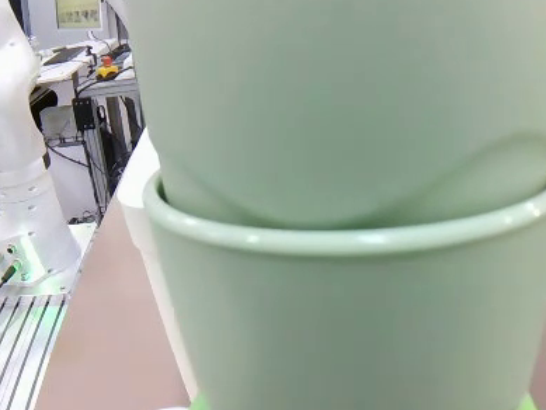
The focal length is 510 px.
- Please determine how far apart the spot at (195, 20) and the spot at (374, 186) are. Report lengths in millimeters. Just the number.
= 32
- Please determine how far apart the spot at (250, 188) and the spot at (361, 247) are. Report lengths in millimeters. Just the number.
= 17
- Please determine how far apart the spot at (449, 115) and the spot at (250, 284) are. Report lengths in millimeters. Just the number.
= 35
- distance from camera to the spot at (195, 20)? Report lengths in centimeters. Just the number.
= 6.2
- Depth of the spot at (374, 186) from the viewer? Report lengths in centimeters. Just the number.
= 6.4
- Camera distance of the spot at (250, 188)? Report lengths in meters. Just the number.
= 0.069
